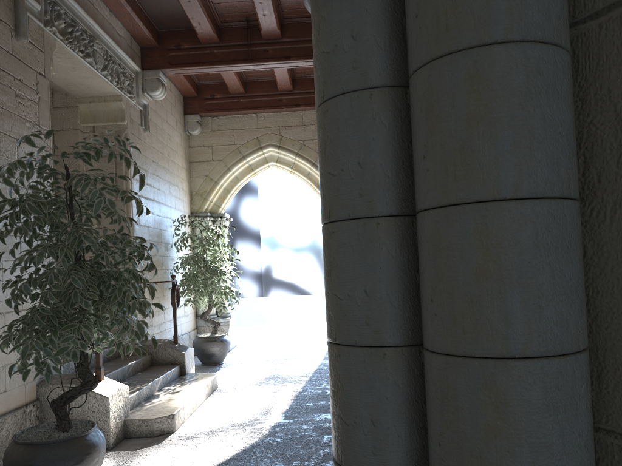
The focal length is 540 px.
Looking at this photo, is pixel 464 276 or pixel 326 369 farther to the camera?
pixel 326 369

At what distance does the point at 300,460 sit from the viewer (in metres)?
2.74

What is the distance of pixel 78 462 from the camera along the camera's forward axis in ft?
7.27

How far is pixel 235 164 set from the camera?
669 cm

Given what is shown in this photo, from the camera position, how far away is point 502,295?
2.58 ft

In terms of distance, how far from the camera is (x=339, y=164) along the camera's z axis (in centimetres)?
100

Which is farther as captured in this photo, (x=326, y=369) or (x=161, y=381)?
(x=326, y=369)

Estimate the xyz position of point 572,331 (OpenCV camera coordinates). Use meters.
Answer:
(0.39, 0.11, 0.80)

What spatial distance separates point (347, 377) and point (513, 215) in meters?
0.42

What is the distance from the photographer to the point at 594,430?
0.90 metres

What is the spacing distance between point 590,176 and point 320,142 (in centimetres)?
48

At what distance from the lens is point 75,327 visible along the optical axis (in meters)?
2.18

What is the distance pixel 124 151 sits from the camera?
7.90 ft

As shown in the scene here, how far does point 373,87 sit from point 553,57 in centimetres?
30

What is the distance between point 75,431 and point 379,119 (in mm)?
2024

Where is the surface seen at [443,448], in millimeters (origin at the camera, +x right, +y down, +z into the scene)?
(210, 302, 854)

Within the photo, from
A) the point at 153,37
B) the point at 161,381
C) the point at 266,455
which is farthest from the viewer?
the point at 153,37

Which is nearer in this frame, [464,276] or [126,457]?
[464,276]

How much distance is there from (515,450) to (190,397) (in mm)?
3250

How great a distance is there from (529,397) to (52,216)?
6.98 feet

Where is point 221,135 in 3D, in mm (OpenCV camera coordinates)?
(-1118, -1537, 6713)

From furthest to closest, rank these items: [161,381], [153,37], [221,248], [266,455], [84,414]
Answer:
[221,248] → [153,37] → [161,381] → [84,414] → [266,455]

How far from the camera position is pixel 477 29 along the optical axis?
80cm
